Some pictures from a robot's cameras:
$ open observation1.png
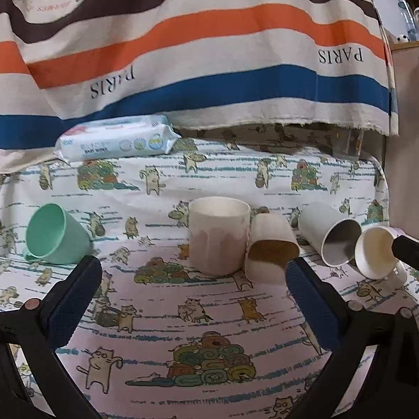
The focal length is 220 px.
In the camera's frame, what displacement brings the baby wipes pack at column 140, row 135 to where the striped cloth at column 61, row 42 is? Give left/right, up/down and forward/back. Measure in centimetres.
16.1 cm to the left, then 18.9 cm up, then 5.4 cm back
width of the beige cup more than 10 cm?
Nope
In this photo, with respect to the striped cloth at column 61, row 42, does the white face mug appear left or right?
Right
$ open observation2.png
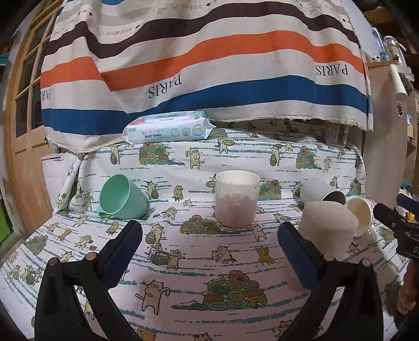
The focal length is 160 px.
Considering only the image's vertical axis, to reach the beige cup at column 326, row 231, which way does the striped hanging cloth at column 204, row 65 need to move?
Down
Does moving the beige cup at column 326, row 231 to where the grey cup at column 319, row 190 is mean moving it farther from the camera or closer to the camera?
Farther
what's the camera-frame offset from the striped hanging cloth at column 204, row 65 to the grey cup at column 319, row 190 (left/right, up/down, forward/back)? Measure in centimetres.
24.4 cm to the right, then 31.3 cm down, then 6.1 cm back
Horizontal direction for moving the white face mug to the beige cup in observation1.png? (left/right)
Left
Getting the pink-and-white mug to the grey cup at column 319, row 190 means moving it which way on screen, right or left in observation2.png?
Right
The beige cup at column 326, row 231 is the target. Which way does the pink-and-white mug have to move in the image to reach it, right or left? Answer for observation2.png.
Right
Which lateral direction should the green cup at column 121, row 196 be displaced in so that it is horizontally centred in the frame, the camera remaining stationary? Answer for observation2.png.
Right
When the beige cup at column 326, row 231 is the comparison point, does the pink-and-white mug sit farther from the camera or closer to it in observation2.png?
Farther
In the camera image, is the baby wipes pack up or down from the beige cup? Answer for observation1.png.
Up
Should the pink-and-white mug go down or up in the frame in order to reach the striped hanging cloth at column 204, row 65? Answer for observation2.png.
Up
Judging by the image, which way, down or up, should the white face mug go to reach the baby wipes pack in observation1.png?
Up
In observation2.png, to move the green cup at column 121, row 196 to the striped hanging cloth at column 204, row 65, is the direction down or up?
Up
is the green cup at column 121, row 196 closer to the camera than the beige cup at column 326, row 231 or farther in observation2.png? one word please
Farther
